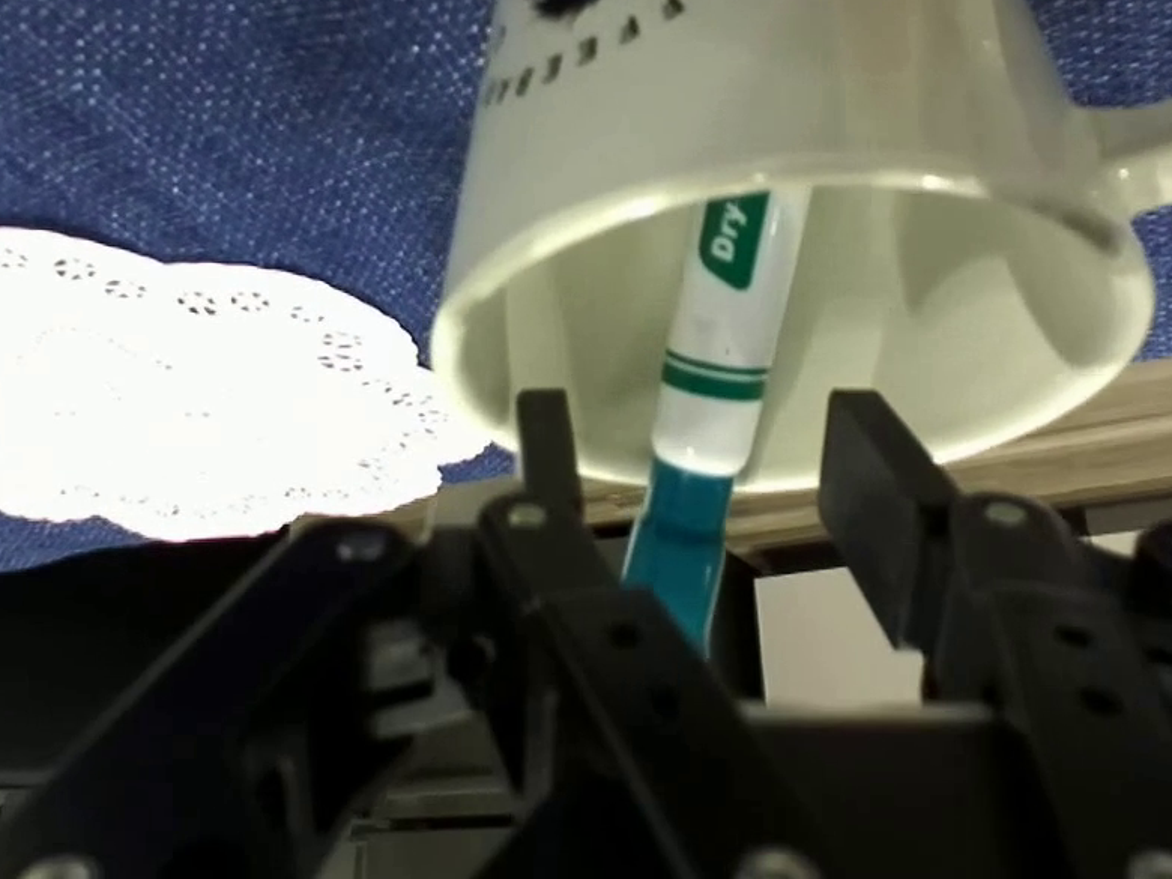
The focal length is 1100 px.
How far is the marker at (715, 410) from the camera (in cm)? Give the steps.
Real span ≈ 1.7 cm
Edges: (659, 398), (759, 421)
Span in pixels = √((759 - 659)² + (421 - 398)²) = 103 px
Distance = focal length · real span / span in pixels = 1100 · 1.7 / 103 = 18.2 cm
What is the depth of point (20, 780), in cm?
79.8
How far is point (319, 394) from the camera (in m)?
0.362
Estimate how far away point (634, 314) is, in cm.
18.8
